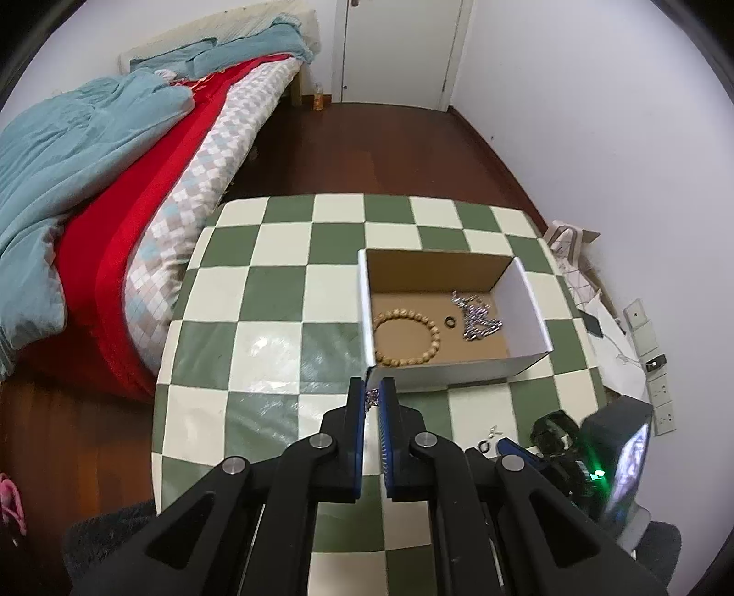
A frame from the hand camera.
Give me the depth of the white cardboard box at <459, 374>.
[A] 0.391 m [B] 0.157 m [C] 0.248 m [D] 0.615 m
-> [C] 0.248 m
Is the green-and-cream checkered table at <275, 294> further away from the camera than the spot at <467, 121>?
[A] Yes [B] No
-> [B] No
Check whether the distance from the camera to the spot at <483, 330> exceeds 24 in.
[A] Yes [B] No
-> [B] No
